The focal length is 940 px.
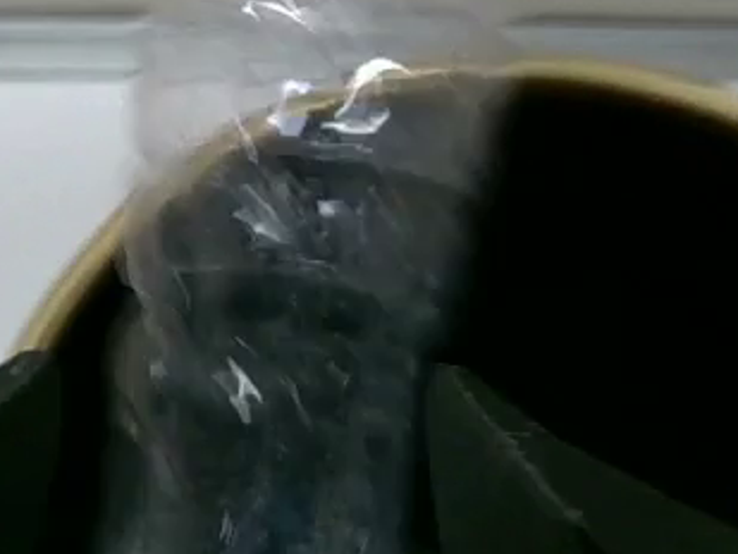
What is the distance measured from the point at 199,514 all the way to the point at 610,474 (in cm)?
12.9

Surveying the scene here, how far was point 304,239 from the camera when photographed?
210 millimetres

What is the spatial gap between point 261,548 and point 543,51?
408mm

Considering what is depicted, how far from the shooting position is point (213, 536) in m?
0.207

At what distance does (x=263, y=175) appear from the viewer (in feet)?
0.688

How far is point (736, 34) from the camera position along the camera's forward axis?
0.560 meters

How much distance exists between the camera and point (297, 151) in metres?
0.211

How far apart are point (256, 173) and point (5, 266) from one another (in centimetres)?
30.4

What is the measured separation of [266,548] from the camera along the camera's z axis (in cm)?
20.8

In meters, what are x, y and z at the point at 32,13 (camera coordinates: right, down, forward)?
(-0.201, -0.158, 0.543)

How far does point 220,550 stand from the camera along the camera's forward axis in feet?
0.677

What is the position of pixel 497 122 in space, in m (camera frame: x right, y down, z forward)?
(0.029, -0.035, 0.219)

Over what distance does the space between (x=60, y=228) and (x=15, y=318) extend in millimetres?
55

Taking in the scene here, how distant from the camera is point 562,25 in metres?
0.557

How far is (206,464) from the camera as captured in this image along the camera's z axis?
0.684ft

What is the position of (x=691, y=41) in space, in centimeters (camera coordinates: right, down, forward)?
(18.3, -13.5, 55.6)
